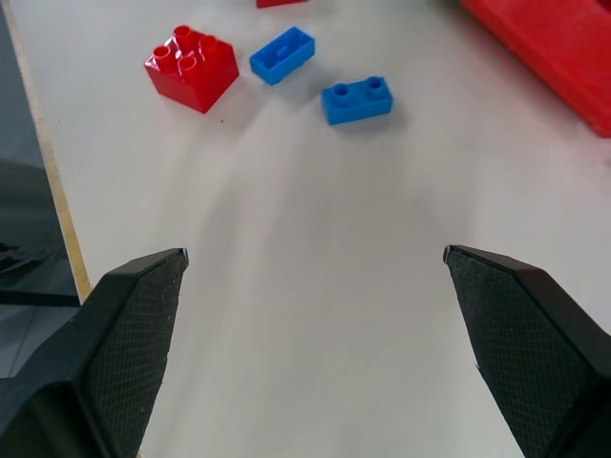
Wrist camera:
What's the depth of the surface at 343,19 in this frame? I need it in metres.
Approximately 0.221 metres

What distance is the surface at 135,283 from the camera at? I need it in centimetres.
Approximately 7.2 centimetres

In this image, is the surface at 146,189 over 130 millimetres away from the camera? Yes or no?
Yes

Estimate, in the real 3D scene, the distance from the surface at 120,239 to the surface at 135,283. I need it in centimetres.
Approximately 10.9 centimetres

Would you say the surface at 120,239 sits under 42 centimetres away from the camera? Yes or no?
Yes

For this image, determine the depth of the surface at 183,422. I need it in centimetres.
Approximately 13.2 centimetres

